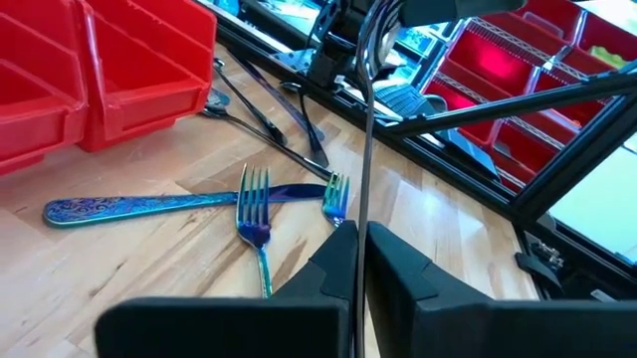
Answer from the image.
**Question:** Now find how far the knife at (x=180, y=203) is from the surface at (x=129, y=39). Report lengths in cm. Round it.
**Answer:** 15 cm

**Question:** Camera-to-surface at (x=185, y=71) range in cm? Round it.
**Answer:** 26 cm

**Question:** Is the camera more than 21 cm away from the surface at (x=591, y=89)?
**Answer:** Yes

**Question:** What's the depth of the knife at (x=180, y=203) in this frame in cm? Round it.
**Answer:** 22 cm

